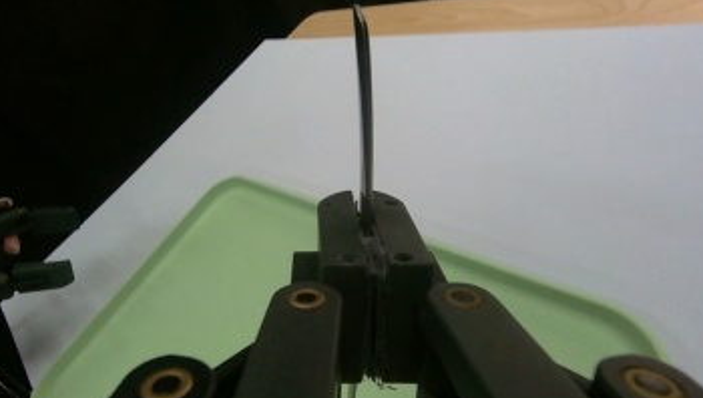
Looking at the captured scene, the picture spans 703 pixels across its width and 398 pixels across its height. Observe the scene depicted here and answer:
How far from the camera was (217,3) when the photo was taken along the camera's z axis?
124.8 centimetres

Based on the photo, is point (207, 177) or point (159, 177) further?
point (159, 177)

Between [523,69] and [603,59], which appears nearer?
[603,59]

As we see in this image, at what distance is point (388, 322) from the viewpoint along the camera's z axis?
0.08 meters

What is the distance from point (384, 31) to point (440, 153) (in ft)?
0.91

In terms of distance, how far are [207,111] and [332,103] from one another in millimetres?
213

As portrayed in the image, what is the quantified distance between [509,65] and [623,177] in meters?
0.15

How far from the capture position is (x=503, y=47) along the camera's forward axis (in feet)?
1.30

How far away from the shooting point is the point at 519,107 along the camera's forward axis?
1.116 ft

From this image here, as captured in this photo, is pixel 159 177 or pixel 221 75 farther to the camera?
pixel 221 75

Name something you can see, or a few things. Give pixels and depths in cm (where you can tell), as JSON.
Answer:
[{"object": "thin handle", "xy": [366, 113]}, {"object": "tray", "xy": [197, 302], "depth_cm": 34.9}]

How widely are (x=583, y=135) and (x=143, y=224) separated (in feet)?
1.39

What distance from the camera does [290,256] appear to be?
1.108 ft

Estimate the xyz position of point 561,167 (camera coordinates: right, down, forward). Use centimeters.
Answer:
(13.4, -2.0, 28.9)

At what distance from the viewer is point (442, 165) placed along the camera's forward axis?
1.096 feet

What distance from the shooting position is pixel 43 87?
0.98m

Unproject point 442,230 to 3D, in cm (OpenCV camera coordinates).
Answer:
(6.0, 2.1, 29.7)

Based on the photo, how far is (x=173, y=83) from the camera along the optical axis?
1.20 meters
